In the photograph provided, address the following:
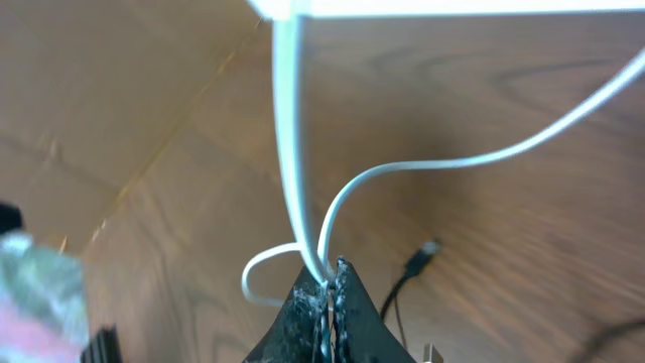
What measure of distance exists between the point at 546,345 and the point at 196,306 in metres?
0.43

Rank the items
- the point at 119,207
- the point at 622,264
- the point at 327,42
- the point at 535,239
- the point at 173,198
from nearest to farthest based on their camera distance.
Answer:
the point at 622,264
the point at 535,239
the point at 327,42
the point at 173,198
the point at 119,207

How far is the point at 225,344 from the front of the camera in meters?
0.42

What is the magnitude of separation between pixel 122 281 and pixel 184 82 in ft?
1.64

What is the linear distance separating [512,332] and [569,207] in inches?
4.53

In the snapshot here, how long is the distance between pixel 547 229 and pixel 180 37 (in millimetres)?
846

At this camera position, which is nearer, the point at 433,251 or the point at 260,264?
the point at 433,251

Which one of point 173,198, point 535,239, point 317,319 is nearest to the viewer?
point 317,319

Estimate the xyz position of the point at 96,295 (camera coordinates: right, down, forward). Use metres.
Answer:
(-0.471, 0.245, 0.684)

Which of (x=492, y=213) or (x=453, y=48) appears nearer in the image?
(x=492, y=213)

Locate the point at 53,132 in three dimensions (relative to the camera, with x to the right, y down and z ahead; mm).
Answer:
(-596, -107, 727)

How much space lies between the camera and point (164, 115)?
2.773 ft

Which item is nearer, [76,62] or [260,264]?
[260,264]

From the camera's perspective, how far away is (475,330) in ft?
0.89

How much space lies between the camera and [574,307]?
0.794 feet

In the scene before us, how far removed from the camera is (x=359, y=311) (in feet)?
0.23

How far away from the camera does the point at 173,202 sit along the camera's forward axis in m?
0.68

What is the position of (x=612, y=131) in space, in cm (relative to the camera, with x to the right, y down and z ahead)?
(25.5, -4.2, 28.2)

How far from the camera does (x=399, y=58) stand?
0.49 m

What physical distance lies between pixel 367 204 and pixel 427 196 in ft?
0.24

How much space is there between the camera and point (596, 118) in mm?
295

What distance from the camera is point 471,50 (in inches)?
16.42

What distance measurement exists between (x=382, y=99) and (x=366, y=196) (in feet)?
0.50
